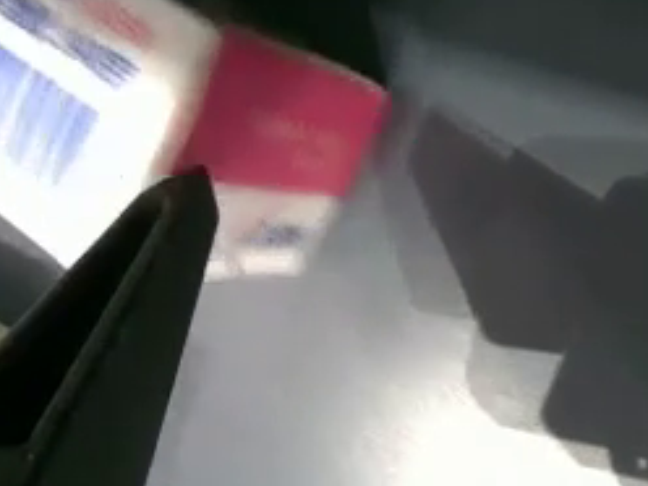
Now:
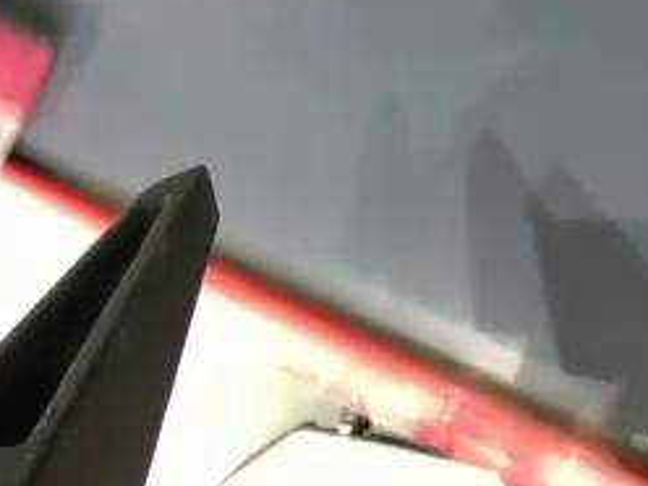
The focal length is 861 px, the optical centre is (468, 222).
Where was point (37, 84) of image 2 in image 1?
hidden
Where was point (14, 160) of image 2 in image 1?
out of view
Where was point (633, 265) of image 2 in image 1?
out of view
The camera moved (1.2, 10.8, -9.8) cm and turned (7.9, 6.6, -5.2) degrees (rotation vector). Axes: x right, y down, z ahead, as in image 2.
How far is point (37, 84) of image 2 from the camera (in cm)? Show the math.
In image 1: hidden, so can't triangulate
Depth: about 28.1 cm
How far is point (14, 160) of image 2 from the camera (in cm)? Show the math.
In image 1: out of view, so can't triangulate
Depth: about 28.6 cm
